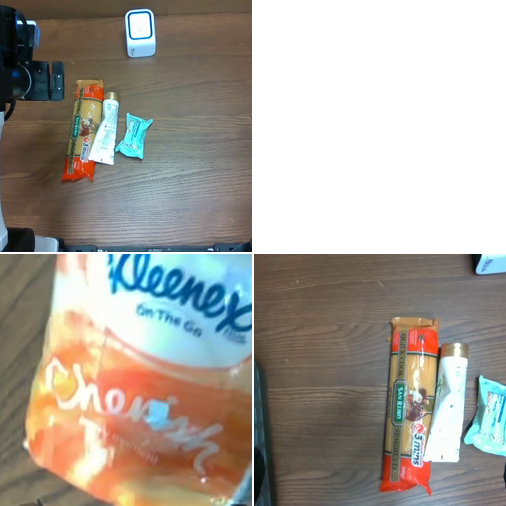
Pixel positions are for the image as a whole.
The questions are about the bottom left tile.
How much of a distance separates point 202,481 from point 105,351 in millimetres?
34

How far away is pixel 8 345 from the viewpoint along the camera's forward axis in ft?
0.50

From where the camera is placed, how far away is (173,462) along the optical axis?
108 mm

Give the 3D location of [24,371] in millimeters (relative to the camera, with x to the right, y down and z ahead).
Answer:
(-31, -3, 157)

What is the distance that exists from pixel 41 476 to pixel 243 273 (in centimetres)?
11.4

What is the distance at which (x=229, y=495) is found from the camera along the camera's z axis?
11.0 cm

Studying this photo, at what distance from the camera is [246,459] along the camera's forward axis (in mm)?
105

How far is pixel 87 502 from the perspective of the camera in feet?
0.57

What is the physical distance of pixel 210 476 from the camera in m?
0.11

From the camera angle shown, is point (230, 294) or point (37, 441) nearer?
point (230, 294)

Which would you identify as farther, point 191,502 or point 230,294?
point 191,502

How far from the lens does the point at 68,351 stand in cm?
10.6

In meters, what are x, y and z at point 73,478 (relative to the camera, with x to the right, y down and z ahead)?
(-0.012, 0.022, 0.119)

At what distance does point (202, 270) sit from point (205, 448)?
0.121 ft

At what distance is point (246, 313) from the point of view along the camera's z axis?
0.299ft

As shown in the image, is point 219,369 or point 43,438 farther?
point 43,438

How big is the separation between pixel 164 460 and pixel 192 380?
20 mm
